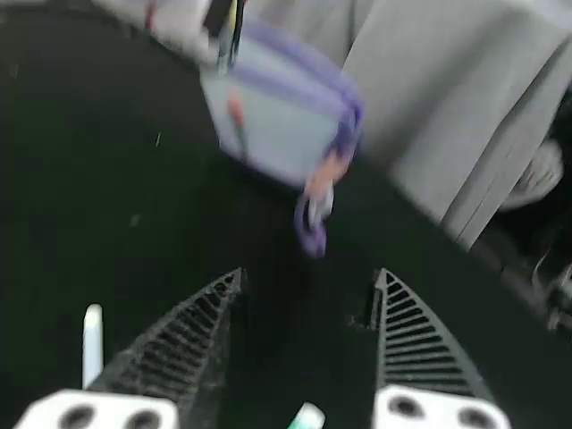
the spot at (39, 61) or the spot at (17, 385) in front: the spot at (17, 385)
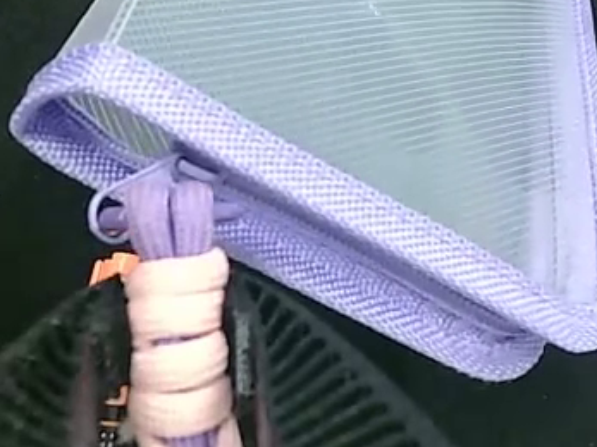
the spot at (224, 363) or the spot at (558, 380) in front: the spot at (224, 363)
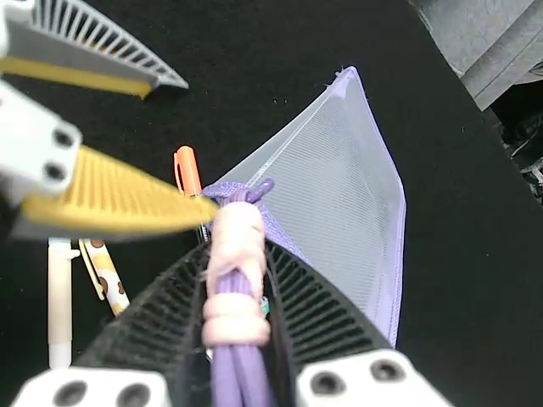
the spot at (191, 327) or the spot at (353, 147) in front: the spot at (191, 327)
